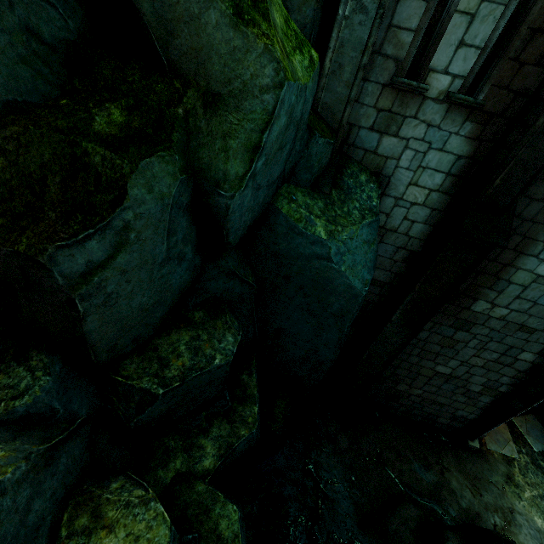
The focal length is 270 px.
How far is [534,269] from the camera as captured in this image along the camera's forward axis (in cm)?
562

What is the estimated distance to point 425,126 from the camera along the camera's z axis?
461 centimetres

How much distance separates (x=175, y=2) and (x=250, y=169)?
4.62ft

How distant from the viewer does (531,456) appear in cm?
932

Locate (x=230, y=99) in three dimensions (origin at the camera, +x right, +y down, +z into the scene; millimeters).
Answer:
(-377, -1572, 2484)

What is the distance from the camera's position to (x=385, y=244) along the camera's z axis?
5996 millimetres

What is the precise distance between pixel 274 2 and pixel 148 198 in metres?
2.31

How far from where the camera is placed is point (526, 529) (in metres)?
7.70

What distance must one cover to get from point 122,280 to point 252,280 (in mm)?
2140

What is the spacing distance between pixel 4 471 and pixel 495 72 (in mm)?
6906

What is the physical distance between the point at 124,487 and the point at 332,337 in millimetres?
3895

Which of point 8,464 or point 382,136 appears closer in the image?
point 8,464

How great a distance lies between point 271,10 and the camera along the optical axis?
8.23 ft

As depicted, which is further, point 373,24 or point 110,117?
point 373,24

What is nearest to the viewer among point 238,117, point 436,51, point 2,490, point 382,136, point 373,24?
point 2,490

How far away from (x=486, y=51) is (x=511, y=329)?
592 centimetres

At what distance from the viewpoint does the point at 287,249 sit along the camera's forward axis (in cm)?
438

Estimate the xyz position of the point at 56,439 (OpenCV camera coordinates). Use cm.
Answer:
(-173, 134, 218)

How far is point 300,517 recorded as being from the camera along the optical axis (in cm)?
696

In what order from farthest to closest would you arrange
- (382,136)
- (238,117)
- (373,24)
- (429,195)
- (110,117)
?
1. (429,195)
2. (382,136)
3. (373,24)
4. (238,117)
5. (110,117)

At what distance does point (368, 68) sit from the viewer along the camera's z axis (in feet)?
14.1

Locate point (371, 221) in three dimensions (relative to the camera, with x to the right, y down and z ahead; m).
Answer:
(1.73, -0.89, 4.76)

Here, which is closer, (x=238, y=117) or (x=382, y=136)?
(x=238, y=117)
